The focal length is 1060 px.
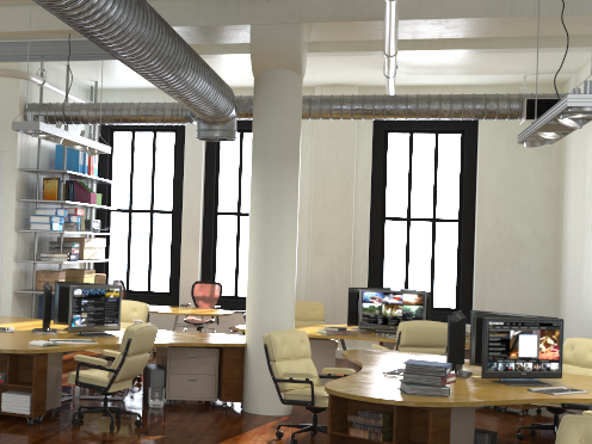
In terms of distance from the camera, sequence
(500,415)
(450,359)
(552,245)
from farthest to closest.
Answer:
(552,245), (500,415), (450,359)

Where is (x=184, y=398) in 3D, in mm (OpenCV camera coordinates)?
(-1202, 1941, 11781)

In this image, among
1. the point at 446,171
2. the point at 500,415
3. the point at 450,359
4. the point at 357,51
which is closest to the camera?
the point at 450,359

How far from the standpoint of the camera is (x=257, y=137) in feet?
38.7

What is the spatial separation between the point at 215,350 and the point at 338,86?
7.33 m

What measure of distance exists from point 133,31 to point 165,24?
1.06 metres

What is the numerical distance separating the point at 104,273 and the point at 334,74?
508cm

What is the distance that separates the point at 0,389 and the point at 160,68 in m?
3.54

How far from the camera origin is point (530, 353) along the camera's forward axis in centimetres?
978

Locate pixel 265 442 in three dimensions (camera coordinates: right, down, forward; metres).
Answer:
(-0.29, 2.03, 10.08)

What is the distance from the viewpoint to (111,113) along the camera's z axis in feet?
49.4

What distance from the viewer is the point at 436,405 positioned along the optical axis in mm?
8221

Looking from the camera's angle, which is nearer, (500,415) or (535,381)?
(535,381)

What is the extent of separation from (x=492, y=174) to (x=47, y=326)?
8996 mm

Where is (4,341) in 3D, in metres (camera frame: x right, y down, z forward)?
(-2.85, 1.21, 10.29)

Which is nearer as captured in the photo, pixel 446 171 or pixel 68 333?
pixel 68 333

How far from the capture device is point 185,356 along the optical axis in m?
11.8

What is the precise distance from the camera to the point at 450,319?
32.0 ft

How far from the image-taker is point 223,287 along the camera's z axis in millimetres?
24948

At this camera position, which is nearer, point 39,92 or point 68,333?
point 68,333

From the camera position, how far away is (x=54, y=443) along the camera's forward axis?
360 inches

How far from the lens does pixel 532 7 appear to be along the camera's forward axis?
11263 mm

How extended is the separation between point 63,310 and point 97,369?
6.23 feet
